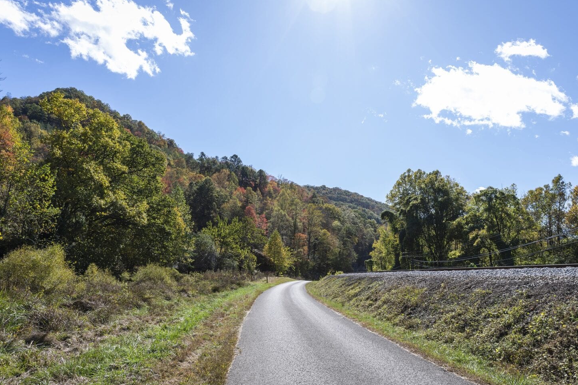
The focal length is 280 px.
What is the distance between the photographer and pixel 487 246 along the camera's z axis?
33.0 m

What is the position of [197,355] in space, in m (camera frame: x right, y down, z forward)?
(-2.59, 4.64, 7.90)

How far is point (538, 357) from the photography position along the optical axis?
20.7ft

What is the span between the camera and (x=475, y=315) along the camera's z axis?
359 inches

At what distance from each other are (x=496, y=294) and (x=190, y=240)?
96.6 feet

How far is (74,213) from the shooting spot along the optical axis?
2136cm

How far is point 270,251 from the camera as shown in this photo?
189 feet

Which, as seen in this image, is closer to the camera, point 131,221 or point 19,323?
point 19,323

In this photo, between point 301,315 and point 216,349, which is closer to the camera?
point 216,349

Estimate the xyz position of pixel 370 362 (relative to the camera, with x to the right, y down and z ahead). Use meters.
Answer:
(2.12, 4.45, 7.13)

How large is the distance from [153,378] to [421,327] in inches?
374

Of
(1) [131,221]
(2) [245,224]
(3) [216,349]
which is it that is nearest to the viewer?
(3) [216,349]

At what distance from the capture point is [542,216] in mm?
33327

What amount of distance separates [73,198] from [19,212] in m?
3.91

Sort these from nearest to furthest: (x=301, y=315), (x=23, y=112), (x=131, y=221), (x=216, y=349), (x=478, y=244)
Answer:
1. (x=216, y=349)
2. (x=301, y=315)
3. (x=131, y=221)
4. (x=478, y=244)
5. (x=23, y=112)

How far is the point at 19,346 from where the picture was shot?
644 cm

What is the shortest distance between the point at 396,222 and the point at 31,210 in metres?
41.8

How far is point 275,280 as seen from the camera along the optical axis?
51.1 metres

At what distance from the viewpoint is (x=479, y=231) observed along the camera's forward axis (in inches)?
1322

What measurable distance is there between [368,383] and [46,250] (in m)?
14.8

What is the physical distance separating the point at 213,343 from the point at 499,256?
3521cm

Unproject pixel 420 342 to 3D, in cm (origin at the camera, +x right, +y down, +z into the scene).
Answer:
(451, 517, 933)

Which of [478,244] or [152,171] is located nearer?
[152,171]
